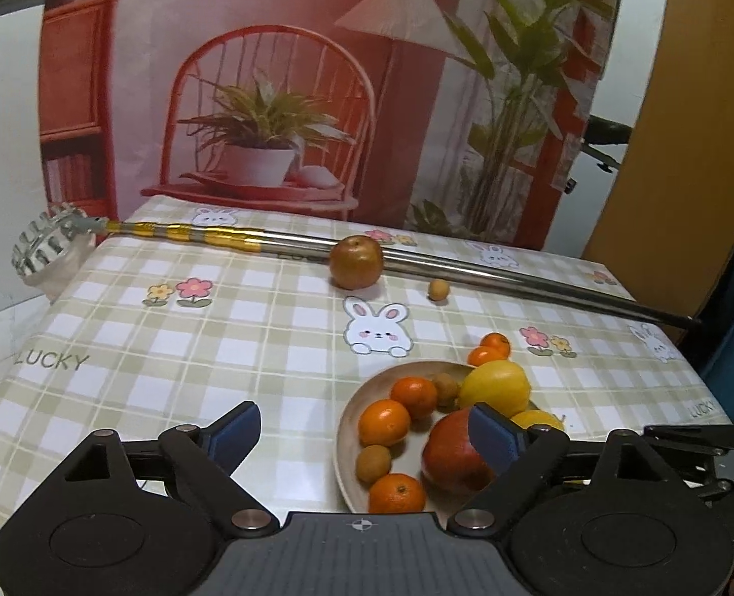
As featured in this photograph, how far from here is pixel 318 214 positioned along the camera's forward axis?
0.789 m

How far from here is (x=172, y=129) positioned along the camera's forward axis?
61.6 cm

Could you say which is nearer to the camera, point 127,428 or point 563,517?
point 563,517

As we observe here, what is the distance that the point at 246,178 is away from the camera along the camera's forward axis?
0.712m

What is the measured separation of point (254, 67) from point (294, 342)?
53.4 centimetres

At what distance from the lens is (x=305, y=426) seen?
281mm

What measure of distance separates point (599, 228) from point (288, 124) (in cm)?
68.9

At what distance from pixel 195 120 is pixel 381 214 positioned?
0.437 metres

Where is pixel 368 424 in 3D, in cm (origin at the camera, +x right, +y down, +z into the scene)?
(0.1, 9.0, 26.2)

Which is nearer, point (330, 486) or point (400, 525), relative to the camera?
point (400, 525)

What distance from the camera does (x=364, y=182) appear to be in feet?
2.506

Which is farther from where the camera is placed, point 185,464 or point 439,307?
point 439,307

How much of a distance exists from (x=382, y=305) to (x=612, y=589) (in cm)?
40.0

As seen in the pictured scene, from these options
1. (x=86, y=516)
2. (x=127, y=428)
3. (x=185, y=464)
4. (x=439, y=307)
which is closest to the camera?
(x=86, y=516)

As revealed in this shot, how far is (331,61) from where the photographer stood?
1.970 feet

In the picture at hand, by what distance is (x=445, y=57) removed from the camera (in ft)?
2.041

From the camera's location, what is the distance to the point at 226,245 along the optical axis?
0.467 meters

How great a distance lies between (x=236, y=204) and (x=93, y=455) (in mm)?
733

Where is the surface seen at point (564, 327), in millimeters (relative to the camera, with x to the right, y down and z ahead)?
(271, 37, 473)

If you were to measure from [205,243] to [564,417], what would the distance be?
18.53 inches

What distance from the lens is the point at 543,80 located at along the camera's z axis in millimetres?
662

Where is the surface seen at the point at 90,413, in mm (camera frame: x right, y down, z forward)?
(-220, 89, 234)

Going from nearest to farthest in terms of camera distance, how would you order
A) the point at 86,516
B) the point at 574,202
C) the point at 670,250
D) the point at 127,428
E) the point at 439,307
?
the point at 86,516 < the point at 127,428 < the point at 439,307 < the point at 670,250 < the point at 574,202
